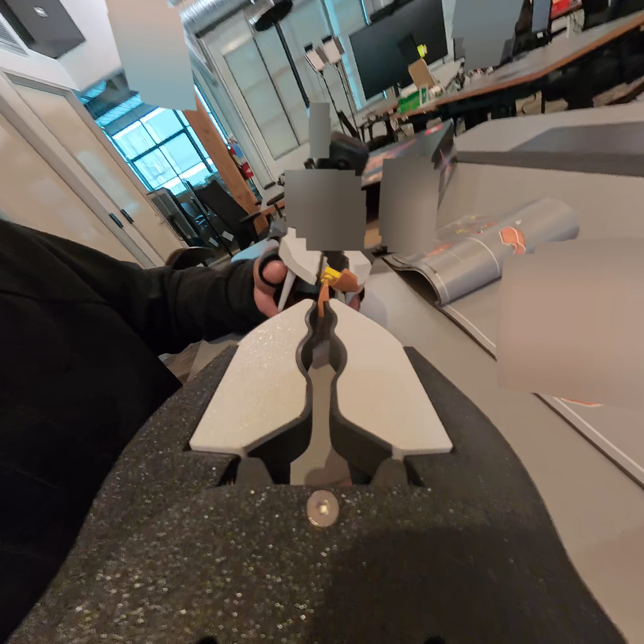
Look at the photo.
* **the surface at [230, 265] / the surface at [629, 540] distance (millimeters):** 405
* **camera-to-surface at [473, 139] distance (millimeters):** 629
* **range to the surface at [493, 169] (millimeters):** 455
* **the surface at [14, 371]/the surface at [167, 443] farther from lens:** surface at [14, 371]
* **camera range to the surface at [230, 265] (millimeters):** 377
